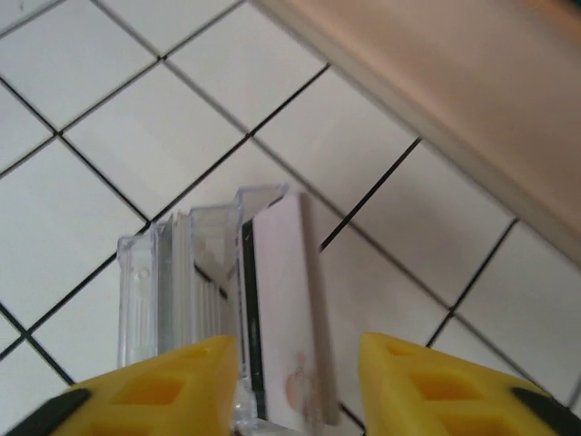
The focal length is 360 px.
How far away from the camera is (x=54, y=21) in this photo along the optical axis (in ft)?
0.953

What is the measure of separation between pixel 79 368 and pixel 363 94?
0.289 metres

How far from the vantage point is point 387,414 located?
7.0cm

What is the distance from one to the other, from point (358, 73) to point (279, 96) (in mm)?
74

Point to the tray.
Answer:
[150,272]

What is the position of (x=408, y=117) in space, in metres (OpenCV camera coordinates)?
(0.100, -0.088, 0.302)

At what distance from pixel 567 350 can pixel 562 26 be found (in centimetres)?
21.8

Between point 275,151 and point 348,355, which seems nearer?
point 348,355

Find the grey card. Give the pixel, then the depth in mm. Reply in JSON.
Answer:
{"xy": [286, 291], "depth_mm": 139}

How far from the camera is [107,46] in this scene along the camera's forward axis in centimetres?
28.9

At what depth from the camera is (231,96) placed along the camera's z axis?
0.946 ft

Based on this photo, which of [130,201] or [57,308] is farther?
[130,201]

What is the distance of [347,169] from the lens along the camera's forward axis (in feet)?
0.921

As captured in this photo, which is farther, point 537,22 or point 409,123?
point 409,123

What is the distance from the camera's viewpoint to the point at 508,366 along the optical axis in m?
0.250

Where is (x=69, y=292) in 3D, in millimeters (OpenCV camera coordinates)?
(-144, 46, 231)

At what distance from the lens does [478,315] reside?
258 mm

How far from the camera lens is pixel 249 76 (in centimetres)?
29.6

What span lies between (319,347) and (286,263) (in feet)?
0.110
